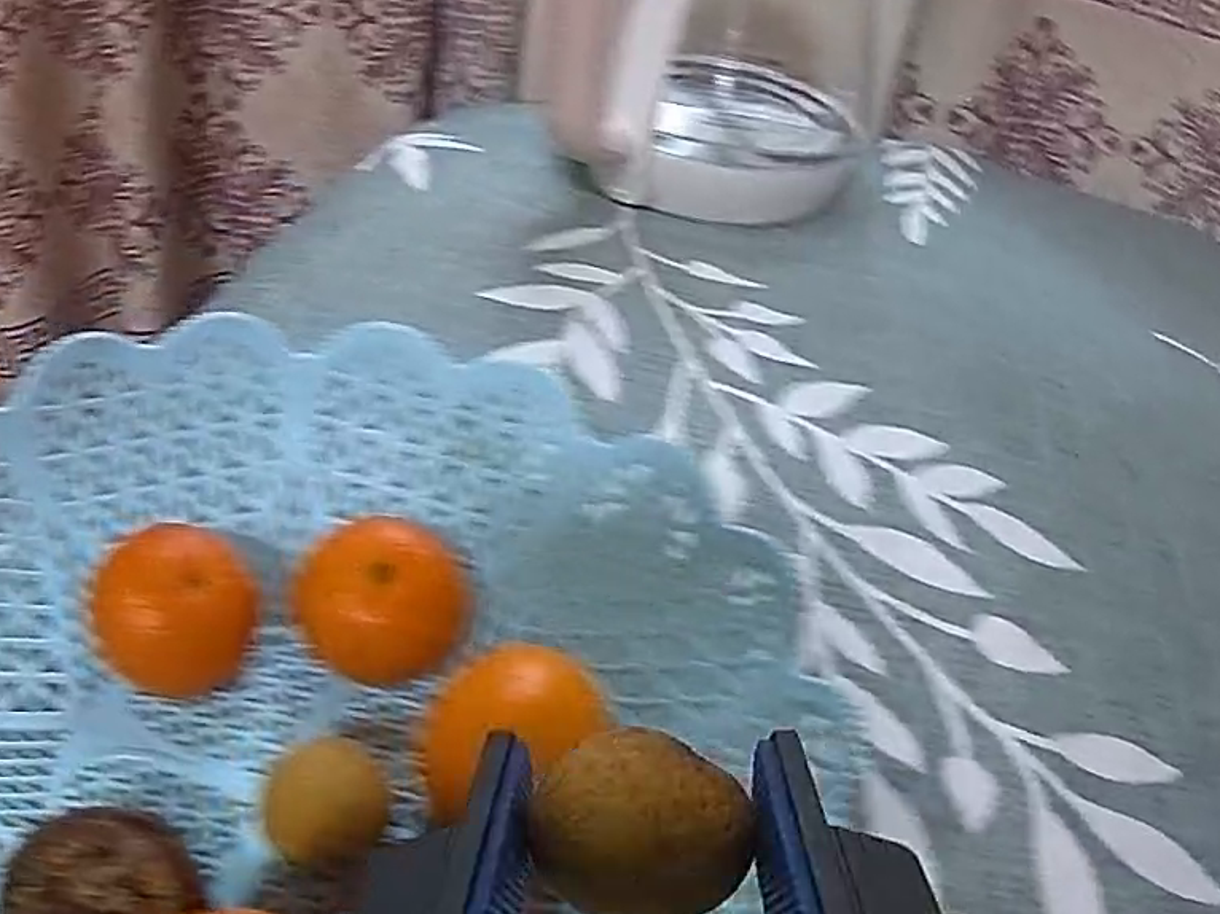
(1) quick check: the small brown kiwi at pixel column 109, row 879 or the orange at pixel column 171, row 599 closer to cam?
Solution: The small brown kiwi.
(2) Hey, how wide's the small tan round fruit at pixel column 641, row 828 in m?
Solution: 0.027 m.
